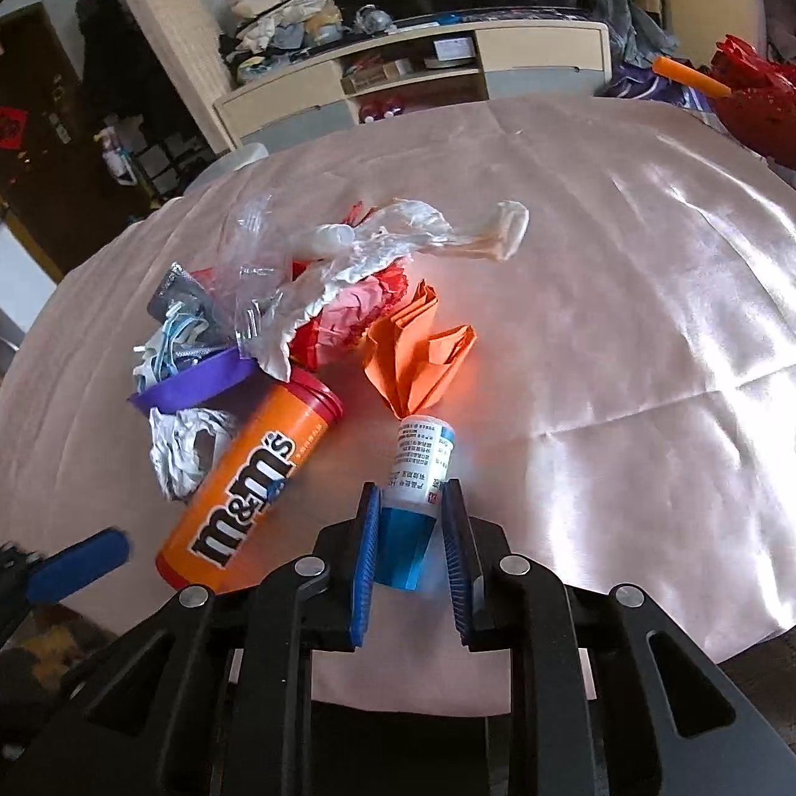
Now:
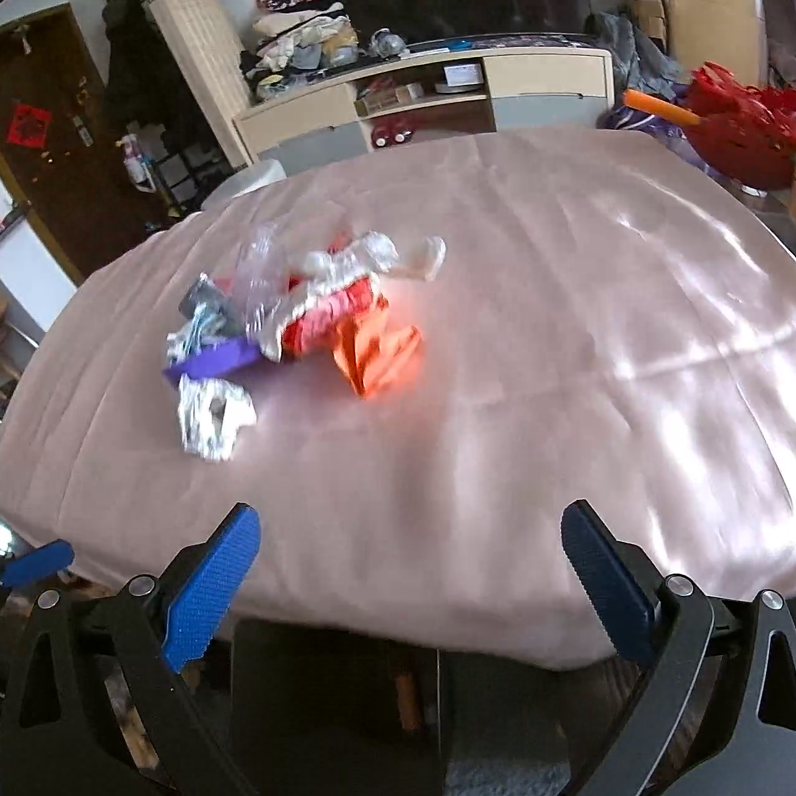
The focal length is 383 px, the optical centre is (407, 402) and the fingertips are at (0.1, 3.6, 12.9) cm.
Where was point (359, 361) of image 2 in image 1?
[400, 376]
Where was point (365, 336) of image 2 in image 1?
[408, 340]
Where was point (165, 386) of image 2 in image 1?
[136, 414]
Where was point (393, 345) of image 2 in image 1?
[446, 353]
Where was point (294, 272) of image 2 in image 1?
[299, 254]
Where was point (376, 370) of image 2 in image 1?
[425, 388]
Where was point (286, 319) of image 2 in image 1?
[296, 321]
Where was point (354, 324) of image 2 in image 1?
[393, 324]
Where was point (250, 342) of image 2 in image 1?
[243, 354]
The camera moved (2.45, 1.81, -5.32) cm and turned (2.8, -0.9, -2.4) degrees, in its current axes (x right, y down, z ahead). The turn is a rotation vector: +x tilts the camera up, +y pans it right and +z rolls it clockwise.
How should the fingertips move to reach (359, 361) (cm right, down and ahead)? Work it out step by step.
Match in image 1: (400, 376)
Lens distortion: small
Corrected for the turn = (400, 376) rotated by (-2.8, 0.9, 2.4) degrees = (407, 395)
Disparity in x = 407 − 359 = 48 px
Pixels from centre = 407 − 407 = 0 px
Depth = (focal length × move right − pixels from centre × move ahead) / disparity = (383 × 2.45 − 0 × (-5.32)) / 48 = (938.35 − 0) / 48 = 938.35 / 48 = 19.5 cm
Right of the camera = (x − centre x) × depth / focal length = (359 − 407) × 19.5 / 383 = -2.4 cm
Down from the camera = (y − centre y) × depth / focal length = (361 − 402) × 19.5 / 383 = -2.1 cm
Offset = (right, down, depth) − fingertips = (-2.4, -2.1, 19.5) − (0.1, 3.6, 12.9) = (-2.5, -5.7, 6.6) cm
Between the fingers? no
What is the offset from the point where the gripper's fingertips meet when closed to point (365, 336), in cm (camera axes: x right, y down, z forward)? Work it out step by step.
Match in image 1: (408, 340)
Lens distortion: small
Corrected for the turn = (408, 340) rotated by (-2.8, 0.9, 2.4) degrees = (416, 359)
Disparity in x = 416 − 365 = 51 px
Pixels from centre = 416 − 407 = 9 px
Depth = (focal length × move right − pixels from centre × move ahead) / disparity = (383 × 2.45 − 9 × (-5.32)) / 51 = (938.35 − (-47.88)) / 51 = 986.23 / 51 = 19.3 cm
Right of the camera = (x − centre x) × depth / focal length = (365 − 407) × 19.3 / 383 = -2.1 cm
Down from the camera = (y − centre y) × depth / focal length = (336 − 402) × 19.3 / 383 = -3.3 cm
Offset = (right, down, depth) − fingertips = (-2.1, -3.3, 19.3) − (0.1, 3.6, 12.9) = (-2.2, -6.9, 6.4) cm
Between the fingers? no
